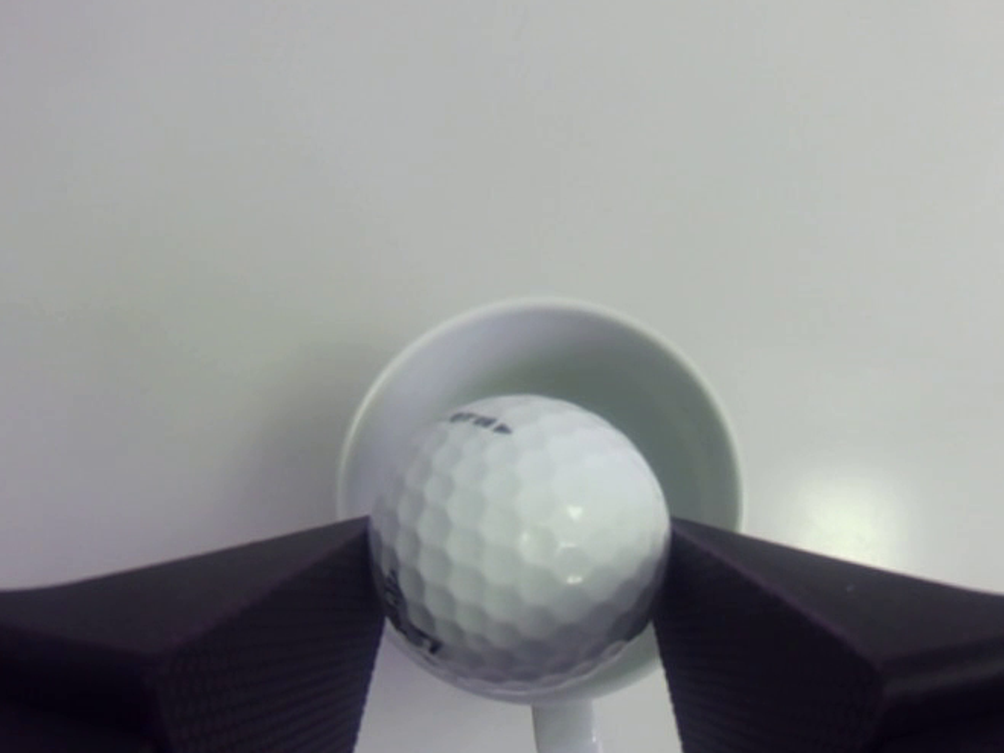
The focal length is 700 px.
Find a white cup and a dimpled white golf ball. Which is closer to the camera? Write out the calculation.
White cup: at (530, 346), depth: about 15.1 cm
Dimpled white golf ball: at (517, 514), depth: about 11.2 cm
Compare the depths: 11.2 < 15.1
Closer: dimpled white golf ball
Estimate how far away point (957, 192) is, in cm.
26.8
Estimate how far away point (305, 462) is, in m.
0.233
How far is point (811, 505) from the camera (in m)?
0.228
